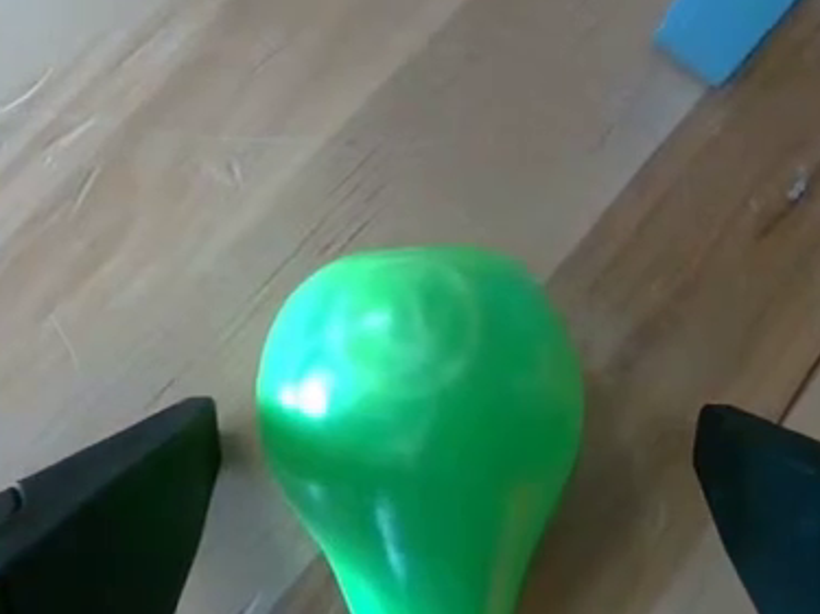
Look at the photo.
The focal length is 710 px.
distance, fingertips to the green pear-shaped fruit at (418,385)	2 cm
